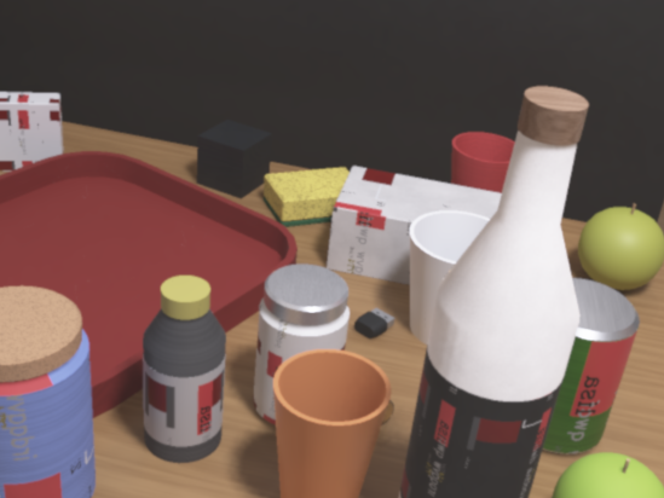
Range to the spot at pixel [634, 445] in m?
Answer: Approximately 0.67 meters
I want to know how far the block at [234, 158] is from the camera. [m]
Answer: Approximately 0.92 meters
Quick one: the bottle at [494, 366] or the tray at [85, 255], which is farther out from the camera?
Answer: The tray
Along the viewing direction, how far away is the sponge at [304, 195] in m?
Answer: Approximately 0.90 meters
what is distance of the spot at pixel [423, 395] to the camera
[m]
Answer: Approximately 0.50 meters
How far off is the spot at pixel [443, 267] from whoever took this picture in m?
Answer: Approximately 0.70 meters
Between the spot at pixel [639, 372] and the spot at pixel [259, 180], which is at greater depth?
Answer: The spot at pixel [259, 180]
